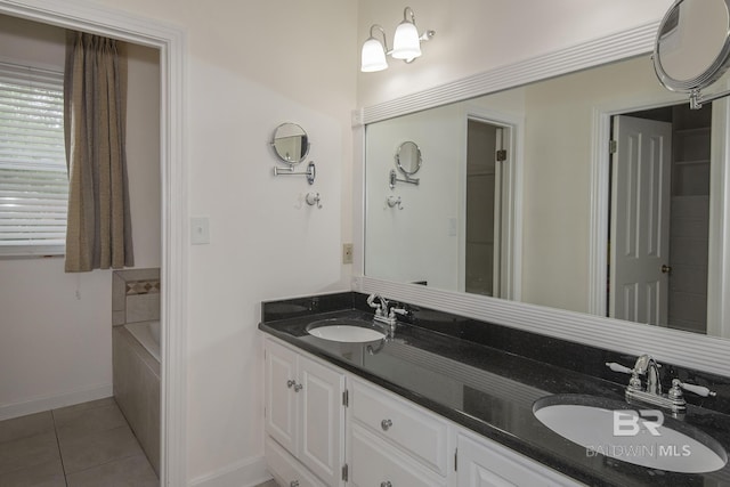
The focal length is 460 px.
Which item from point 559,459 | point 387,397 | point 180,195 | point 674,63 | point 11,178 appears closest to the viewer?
point 559,459

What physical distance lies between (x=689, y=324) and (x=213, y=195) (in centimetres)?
182

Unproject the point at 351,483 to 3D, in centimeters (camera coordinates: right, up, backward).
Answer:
(-5, -86, -167)

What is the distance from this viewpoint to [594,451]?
101 centimetres

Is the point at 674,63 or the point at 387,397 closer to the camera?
the point at 674,63

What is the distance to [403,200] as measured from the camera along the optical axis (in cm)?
235

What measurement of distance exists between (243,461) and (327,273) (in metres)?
1.00

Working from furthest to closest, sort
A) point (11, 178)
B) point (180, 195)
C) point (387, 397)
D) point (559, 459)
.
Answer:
point (11, 178)
point (180, 195)
point (387, 397)
point (559, 459)

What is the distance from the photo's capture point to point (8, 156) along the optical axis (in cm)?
290

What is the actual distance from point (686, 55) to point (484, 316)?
1.11 meters

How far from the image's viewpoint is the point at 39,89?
2967 millimetres

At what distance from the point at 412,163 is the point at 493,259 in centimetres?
68

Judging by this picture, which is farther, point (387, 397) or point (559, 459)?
point (387, 397)

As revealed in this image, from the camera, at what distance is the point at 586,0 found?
4.97 feet

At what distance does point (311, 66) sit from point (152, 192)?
1.74 m

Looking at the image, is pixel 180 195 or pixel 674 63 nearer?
pixel 674 63

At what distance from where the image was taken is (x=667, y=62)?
1.20 m

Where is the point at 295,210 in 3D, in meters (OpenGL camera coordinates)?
(-0.35, 0.17, -2.34)

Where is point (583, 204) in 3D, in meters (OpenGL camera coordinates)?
(0.75, 0.13, -1.58)

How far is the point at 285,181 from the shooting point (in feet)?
7.52

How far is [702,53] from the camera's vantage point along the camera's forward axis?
1102mm

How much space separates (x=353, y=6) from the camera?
8.18 feet

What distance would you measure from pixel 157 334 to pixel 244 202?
142 centimetres
